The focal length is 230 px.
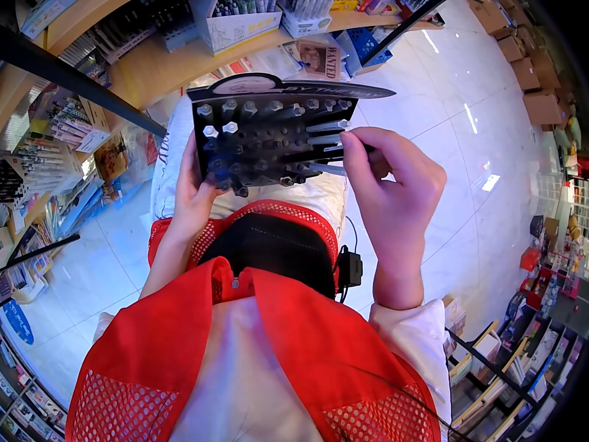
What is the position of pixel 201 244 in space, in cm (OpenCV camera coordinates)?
(-16.0, 4.1, 36.8)

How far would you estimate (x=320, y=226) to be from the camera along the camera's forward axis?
0.426m

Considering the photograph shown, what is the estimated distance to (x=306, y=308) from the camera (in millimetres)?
235

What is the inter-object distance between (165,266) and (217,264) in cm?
9.3

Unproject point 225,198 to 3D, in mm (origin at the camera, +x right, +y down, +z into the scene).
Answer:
(-128, -42, 409)

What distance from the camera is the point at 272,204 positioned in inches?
15.60

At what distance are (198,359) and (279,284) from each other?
0.122 m

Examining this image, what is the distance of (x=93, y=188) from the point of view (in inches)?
23.83

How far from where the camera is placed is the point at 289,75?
802 millimetres

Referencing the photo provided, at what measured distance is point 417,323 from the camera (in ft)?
0.771

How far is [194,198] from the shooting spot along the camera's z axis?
0.256 meters

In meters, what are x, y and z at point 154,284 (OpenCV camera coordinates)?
(-0.205, 0.096, 0.280)

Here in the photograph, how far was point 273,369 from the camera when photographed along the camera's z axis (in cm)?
18.2

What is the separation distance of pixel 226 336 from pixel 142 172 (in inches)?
31.63

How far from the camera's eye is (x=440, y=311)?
255mm

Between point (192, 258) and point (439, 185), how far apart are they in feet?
1.194
